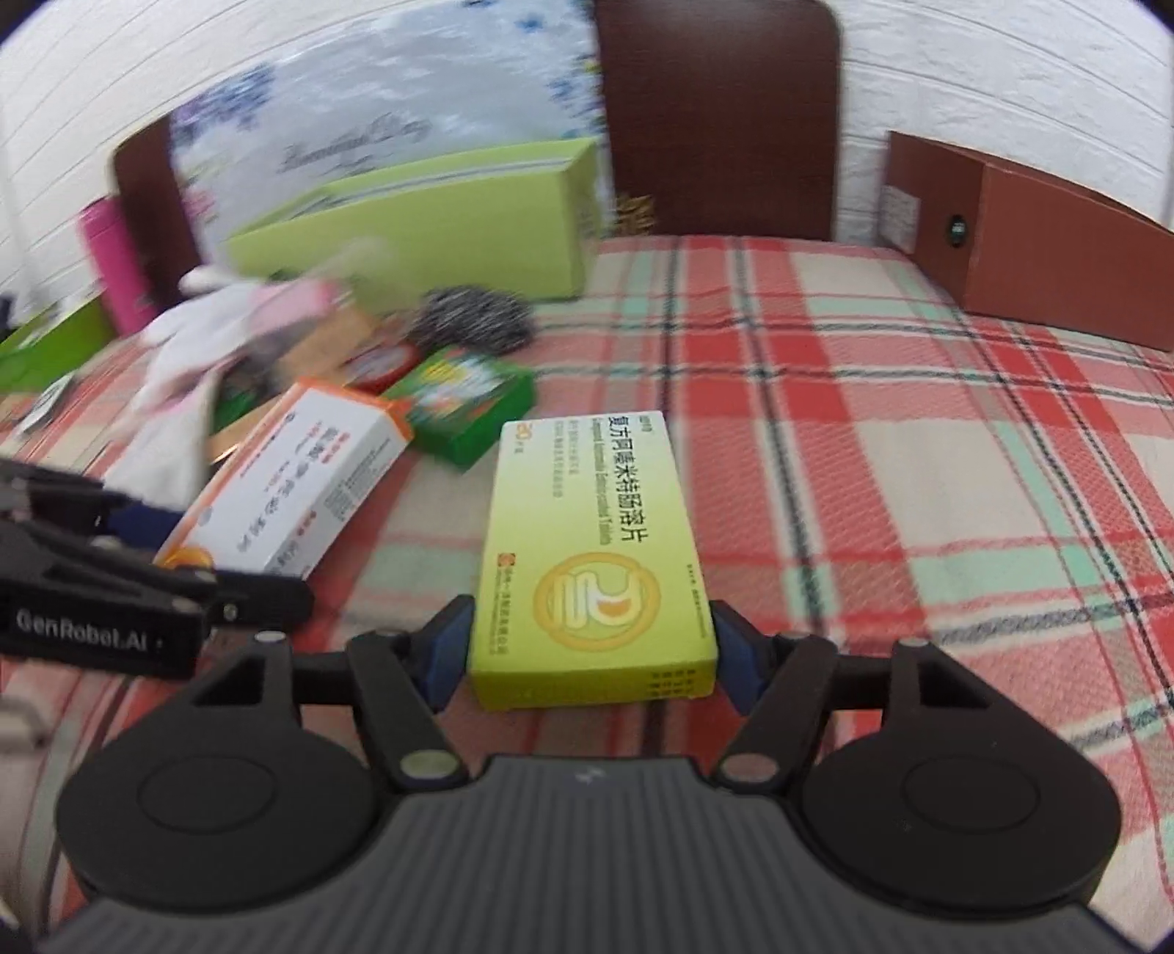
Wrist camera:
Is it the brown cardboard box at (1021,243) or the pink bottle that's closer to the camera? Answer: brown cardboard box
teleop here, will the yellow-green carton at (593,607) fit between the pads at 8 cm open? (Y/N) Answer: Y
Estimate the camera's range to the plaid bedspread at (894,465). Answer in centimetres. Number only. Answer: 21.4
